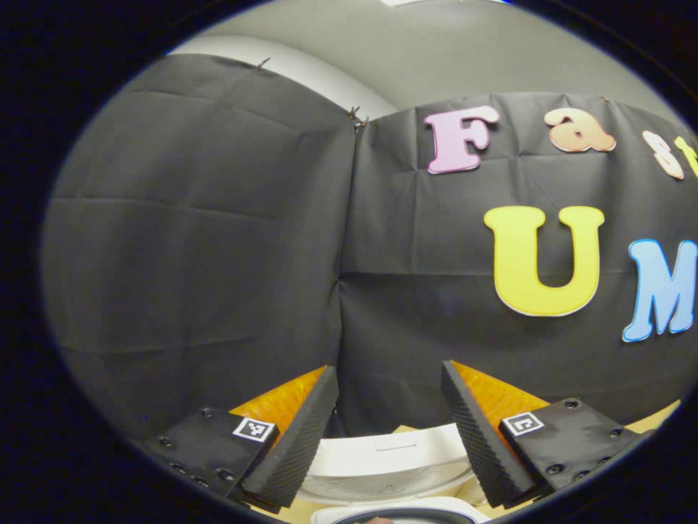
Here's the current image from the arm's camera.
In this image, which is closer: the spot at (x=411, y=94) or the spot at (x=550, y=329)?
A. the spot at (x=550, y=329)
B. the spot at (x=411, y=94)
A.
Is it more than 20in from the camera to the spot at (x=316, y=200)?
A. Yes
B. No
A.
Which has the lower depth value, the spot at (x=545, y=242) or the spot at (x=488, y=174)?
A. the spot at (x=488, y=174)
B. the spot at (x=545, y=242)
B.
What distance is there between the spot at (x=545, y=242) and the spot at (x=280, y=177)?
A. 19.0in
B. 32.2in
B.
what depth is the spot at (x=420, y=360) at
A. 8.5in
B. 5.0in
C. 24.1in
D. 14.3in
C.
